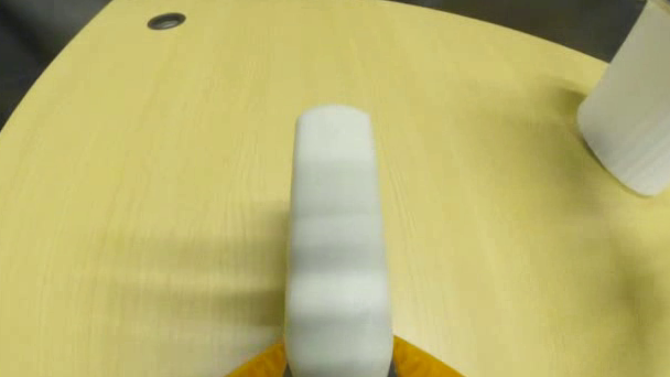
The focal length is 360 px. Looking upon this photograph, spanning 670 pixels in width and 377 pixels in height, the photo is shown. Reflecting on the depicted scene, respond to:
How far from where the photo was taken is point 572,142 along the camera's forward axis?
356mm

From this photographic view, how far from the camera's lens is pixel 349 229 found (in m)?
0.115

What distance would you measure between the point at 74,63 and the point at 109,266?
0.307 m

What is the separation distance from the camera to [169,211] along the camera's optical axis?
0.227 metres

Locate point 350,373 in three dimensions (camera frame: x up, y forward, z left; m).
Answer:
(-0.063, 0.092, -0.005)

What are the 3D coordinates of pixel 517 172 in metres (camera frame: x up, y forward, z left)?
(0.017, 0.307, -0.175)

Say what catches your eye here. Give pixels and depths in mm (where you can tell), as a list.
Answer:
- wooden desktop (116, 219): 215 mm
- small white broom (336, 243): 112 mm
- white garbage bin (667, 99)

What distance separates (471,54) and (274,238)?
0.401m

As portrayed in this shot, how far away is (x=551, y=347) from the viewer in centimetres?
20.2

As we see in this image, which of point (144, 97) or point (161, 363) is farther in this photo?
point (144, 97)

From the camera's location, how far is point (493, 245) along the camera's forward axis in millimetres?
252

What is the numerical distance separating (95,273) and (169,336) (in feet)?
0.234

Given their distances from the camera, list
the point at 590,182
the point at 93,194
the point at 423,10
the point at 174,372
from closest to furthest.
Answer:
the point at 174,372 → the point at 93,194 → the point at 590,182 → the point at 423,10

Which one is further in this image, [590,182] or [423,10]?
[423,10]

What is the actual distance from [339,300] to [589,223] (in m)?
0.308

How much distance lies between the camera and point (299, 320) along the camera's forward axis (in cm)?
10.2

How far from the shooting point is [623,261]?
25.8 centimetres

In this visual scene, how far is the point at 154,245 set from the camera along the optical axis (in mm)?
210
